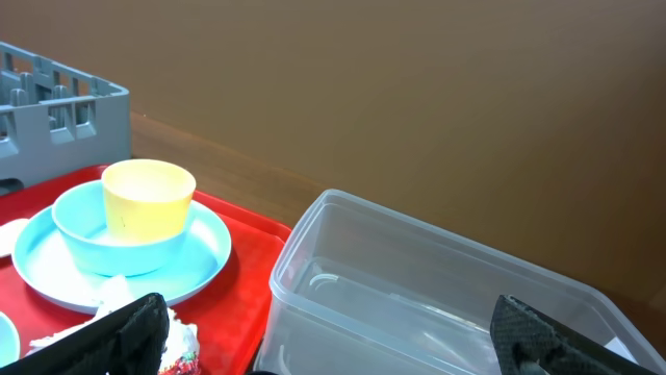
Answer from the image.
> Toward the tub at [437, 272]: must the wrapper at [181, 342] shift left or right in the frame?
Right.
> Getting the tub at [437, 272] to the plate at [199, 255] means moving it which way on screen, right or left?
Left.
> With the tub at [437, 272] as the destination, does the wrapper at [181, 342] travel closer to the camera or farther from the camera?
Farther.
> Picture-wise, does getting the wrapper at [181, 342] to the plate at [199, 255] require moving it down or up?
Up.
